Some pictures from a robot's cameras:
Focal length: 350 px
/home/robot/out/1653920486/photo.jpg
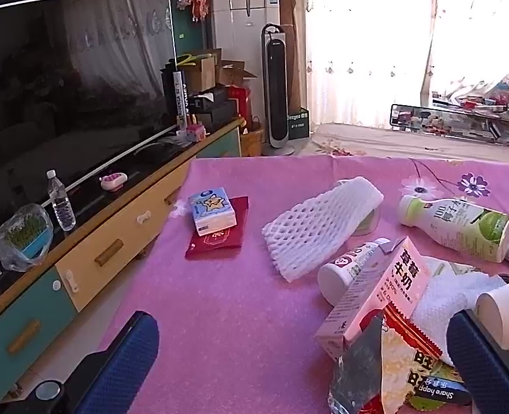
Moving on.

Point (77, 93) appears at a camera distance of 1.4 m.
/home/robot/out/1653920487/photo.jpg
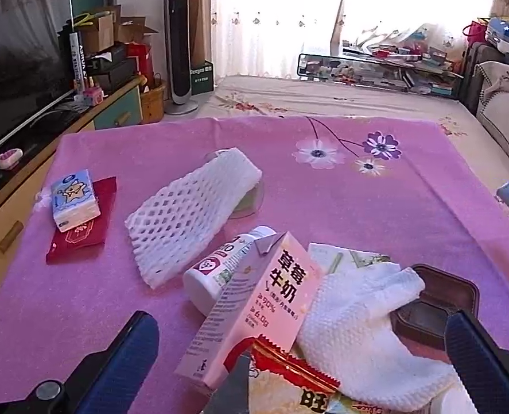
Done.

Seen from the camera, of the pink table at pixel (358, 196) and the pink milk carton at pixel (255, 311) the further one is the pink table.
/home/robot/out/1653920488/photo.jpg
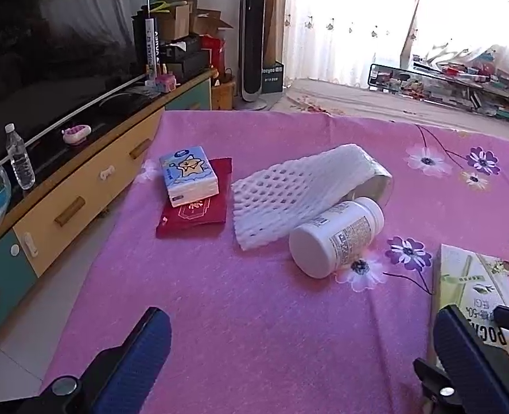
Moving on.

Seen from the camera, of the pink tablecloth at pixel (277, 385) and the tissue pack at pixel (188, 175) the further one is the tissue pack.
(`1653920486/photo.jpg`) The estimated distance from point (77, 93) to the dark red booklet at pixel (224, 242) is 1.4 m.
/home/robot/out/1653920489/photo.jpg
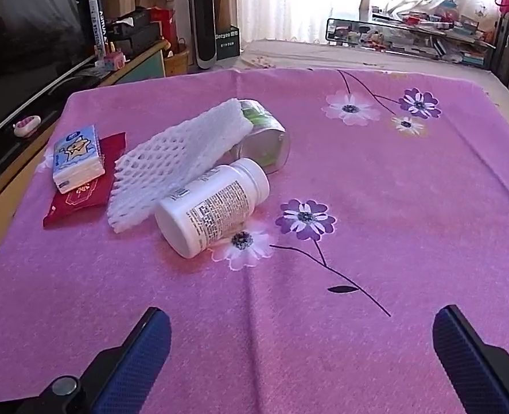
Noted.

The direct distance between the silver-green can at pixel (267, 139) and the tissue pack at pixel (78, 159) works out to 0.2 m.
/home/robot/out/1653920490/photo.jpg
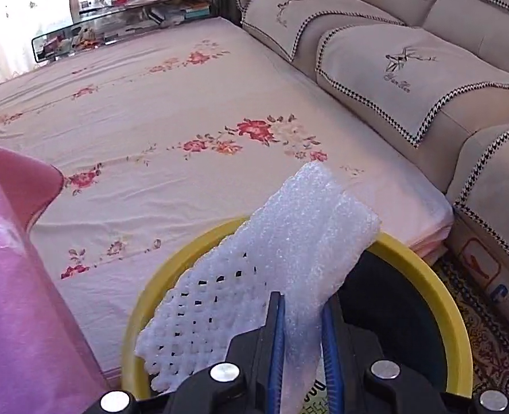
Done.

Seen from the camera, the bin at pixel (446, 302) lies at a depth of 0.2 m.
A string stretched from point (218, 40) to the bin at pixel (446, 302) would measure 1.9 m.
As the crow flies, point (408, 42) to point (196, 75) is 0.9 m.
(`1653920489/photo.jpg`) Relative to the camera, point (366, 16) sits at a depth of 2.4 m.
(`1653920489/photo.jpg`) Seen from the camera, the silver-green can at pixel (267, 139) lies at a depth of 0.3 m.
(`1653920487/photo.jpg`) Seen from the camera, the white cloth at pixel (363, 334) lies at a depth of 0.2 m.
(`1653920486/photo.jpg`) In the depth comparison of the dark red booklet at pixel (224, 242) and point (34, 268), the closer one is the dark red booklet at pixel (224, 242).
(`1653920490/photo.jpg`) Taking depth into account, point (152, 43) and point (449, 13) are 1.6 m apart.
